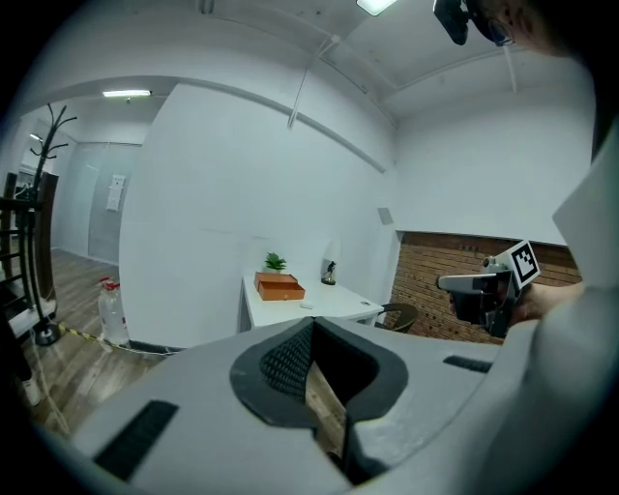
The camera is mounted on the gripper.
Estimate the camera's range to the surface at column 410, row 211. [mm]
~1468 millimetres
I wonder if the surface at column 365, row 119 is further away from the camera than the surface at column 323, row 118. (yes/no)
yes
From this vantage point, how far off is the surface at column 189, row 267, in mm?
~818 millimetres
If I'm looking through this camera, how far away is the surface at column 311, row 213, in mm?
~1226 millimetres
How far off is the surface at column 187, row 208 from whoever took this picture, in mm?
~777 millimetres
